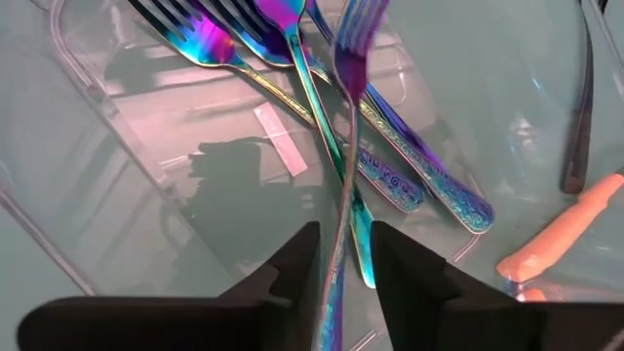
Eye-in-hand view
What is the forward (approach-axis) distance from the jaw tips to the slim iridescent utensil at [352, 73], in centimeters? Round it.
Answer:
6 centimeters.
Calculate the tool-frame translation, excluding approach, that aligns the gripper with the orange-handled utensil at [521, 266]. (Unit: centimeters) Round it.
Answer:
The gripper should go 12 centimeters to the right and 7 centimeters down.
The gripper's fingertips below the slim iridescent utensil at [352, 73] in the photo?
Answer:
Yes.
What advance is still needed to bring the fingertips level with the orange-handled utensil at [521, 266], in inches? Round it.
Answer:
3 inches.
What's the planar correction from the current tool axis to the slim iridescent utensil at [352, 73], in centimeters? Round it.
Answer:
1 centimeter to the right; 5 centimeters up.
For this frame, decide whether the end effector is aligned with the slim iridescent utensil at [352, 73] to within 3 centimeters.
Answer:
No.
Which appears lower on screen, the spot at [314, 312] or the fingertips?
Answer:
In the 2D image, the spot at [314, 312] appears lower than the fingertips.
